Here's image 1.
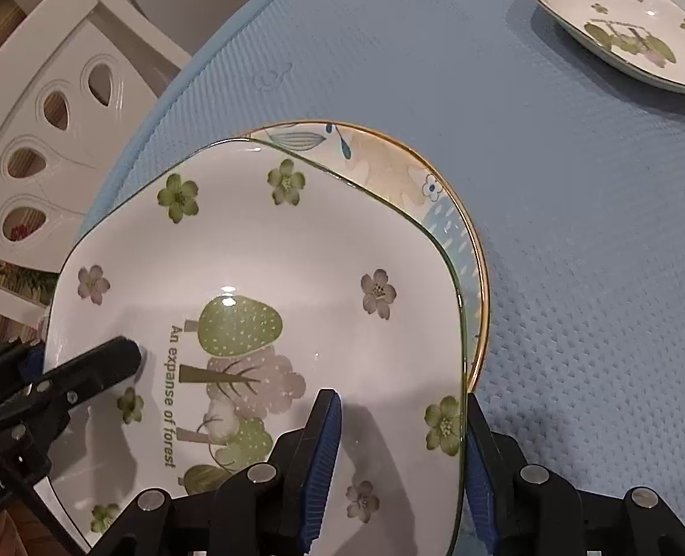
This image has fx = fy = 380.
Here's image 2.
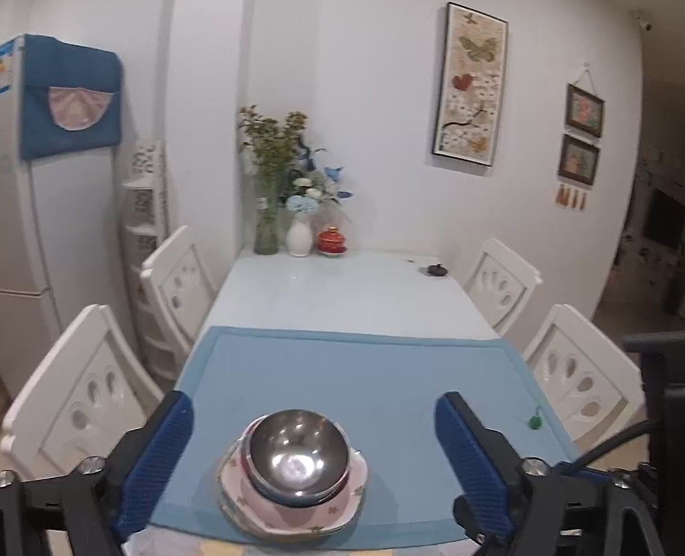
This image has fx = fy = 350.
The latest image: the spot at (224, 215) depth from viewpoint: 103.6 cm
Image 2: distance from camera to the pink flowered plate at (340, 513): 33.7 cm
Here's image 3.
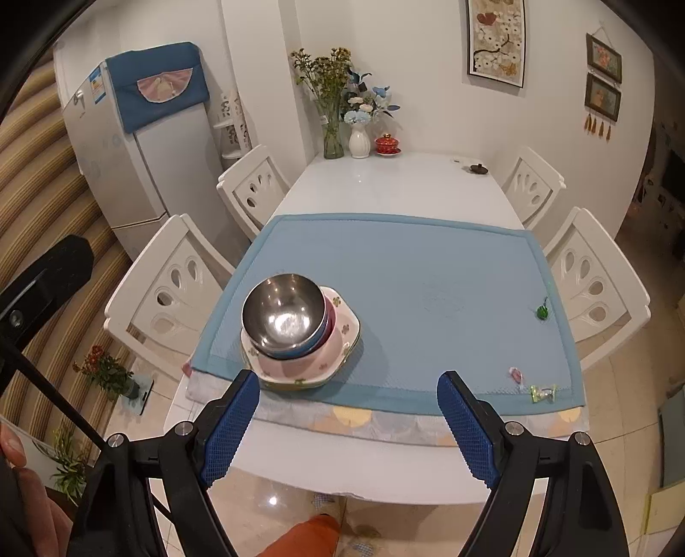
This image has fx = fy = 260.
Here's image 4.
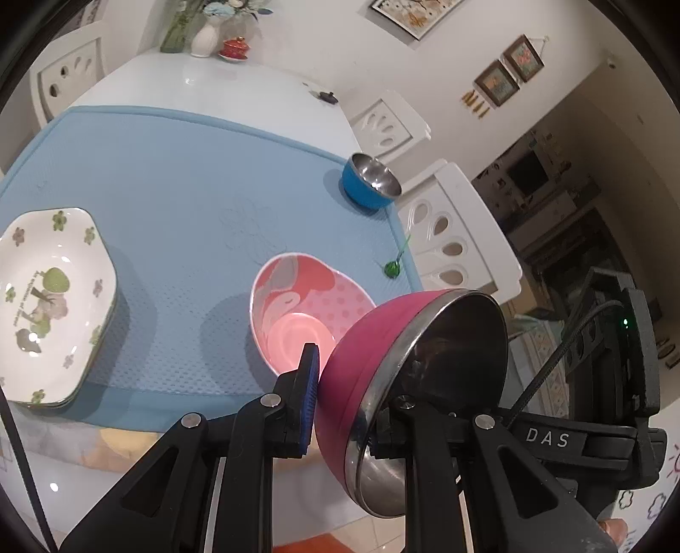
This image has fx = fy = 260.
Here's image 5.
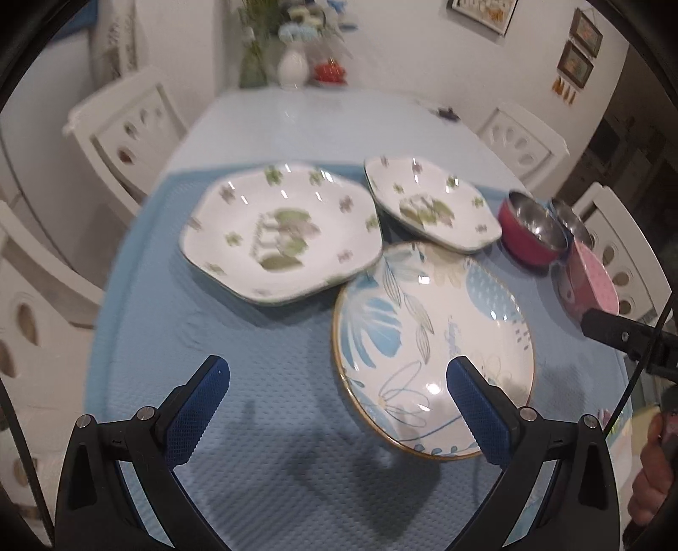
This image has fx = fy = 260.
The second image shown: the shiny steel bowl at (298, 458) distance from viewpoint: 35.3 cm
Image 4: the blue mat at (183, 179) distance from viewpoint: 28.6 cm
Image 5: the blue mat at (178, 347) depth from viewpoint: 17.6 cm
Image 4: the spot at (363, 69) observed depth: 77.5 cm
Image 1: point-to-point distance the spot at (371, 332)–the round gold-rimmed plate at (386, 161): 7.4 cm
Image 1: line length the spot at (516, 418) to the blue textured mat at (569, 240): 9.0 cm
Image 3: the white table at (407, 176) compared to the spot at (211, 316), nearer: the spot at (211, 316)
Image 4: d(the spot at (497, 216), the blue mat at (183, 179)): 460.7 cm
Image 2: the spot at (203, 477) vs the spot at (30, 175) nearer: the spot at (203, 477)
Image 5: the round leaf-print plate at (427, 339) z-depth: 21.1 cm
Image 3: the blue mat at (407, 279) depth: 51.0 cm
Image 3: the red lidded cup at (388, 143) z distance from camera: 92.1 cm
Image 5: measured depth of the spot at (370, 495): 13.9 cm
